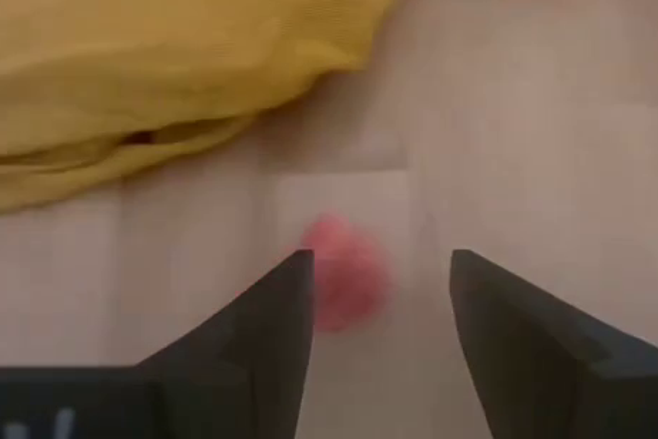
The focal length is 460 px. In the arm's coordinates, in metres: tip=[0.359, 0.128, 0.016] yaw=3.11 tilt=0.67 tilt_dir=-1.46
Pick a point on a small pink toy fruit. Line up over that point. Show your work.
Small pink toy fruit: pixel (345, 268)
Going straight down, the gripper lands at: (391, 277)
Gap right in the image ~ -0.012 m
Gap up in the image ~ 0.001 m
Image right, in the arm's axes = (cos(yaw), sin(yaw)) = (cos(3.11), sin(3.11)) = (-1.000, 0.032)
Image up, in the arm's axes = (-sin(yaw), cos(yaw)) = (-0.032, -1.000)
Move = gap right * image right + gap up * image up = -0.012 * (-1.000, 0.032) + 0.001 * (-0.032, -1.000) = (0.012, -0.001) m
New position = tip + move = (0.359, 0.128) + (0.012, -0.001) = (0.371, 0.127) m
Length of the move = sqrt(0.012**2 + (-0.001)**2) = 0.012 m
Already lined up (within 0.02 m)? 0.012 < 0.02, so yes
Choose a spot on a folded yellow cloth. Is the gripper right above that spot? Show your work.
Folded yellow cloth: pixel (121, 26)
Going straight down, the gripper lands at: (391, 277)
Gap right in the image ~ -0.070 m
Gap up in the image ~ 0.063 m
Image right, in the arm's axes = (cos(yaw), sin(yaw)) = (cos(3.11), sin(3.11)) = (-1.000, 0.032)
Image up, in the arm's axes = (-sin(yaw), cos(yaw)) = (-0.032, -1.000)
Move = gap right * image right + gap up * image up = -0.070 * (-1.000, 0.032) + 0.063 * (-0.032, -1.000) = (0.068, -0.065) m
New position = tip + move = (0.359, 0.128) + (0.068, -0.065) = (0.427, 0.063) m
Length of the move = sqrt(0.068**2 + (-0.065)**2) = 0.094 m
Lined up (within 0.02 m)? 0.094 >= 0.02, so no
